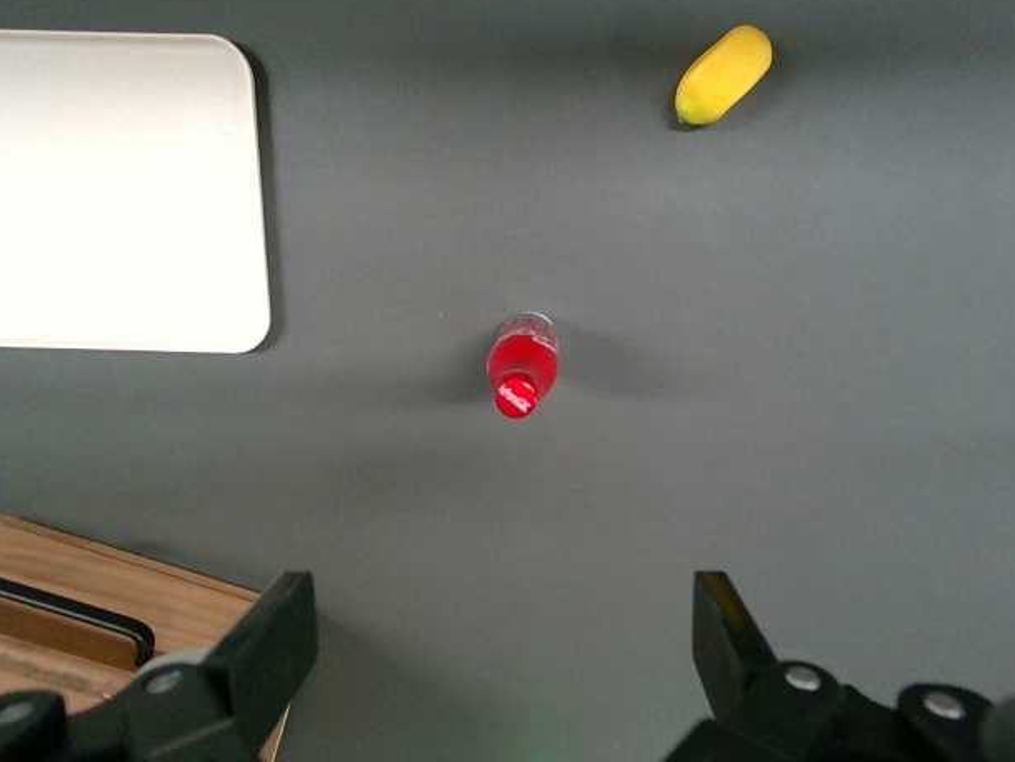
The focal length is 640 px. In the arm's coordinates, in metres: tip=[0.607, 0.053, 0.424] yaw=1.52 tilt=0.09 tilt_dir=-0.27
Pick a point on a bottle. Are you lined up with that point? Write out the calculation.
Bottle: pixel (524, 357)
Going straight down, the gripper lands at: (534, 341)
Error right in the image: about -0.007 m
Error up in the image: about -0.006 m
Image right, in the arm's axes = (cos(yaw), sin(yaw)) = (cos(1.52), sin(1.52)) = (0.051, 0.999)
Image up, in the arm's axes = (-sin(yaw), cos(yaw)) = (-0.999, 0.051)
Move = error right * image right + error up * image up = -0.007 * (0.051, 0.999) + (-0.006) * (-0.999, 0.051) = (0.006, -0.007) m
Goal = tip + move = (0.607, 0.053) + (0.006, -0.007) = (0.613, 0.046) m
Length of the move = sqrt(0.006^2 + (-0.007)^2) = 0.009 m
Lined up (within 0.02 m)? 0.009 < 0.02, so yes
